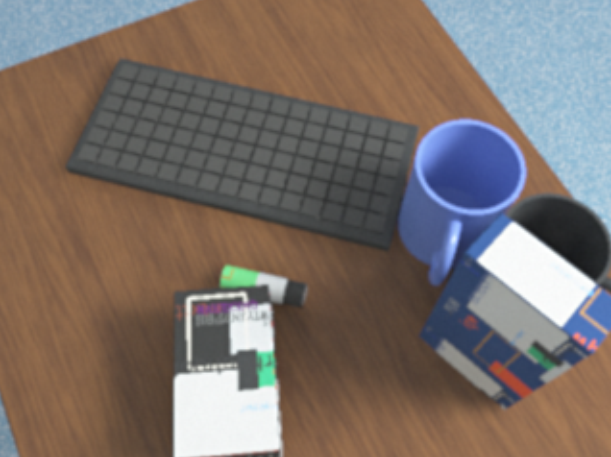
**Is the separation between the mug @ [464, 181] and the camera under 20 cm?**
no

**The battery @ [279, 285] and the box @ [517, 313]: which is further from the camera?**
the battery

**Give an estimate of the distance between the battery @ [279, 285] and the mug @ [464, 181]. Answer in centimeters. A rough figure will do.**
approximately 19 cm

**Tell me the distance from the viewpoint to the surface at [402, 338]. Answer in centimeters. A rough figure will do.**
approximately 53 cm

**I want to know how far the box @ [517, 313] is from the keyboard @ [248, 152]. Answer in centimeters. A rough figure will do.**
approximately 30 cm

